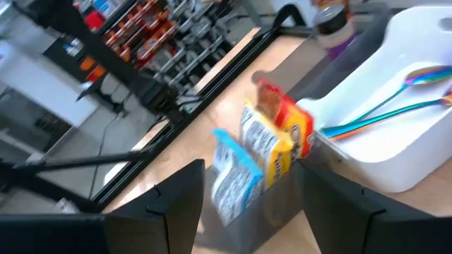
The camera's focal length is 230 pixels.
* **lateral correction for the orange snack bag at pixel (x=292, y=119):** right
* **the orange snack bag along-axis offset from the fingertips:** 0.144 m
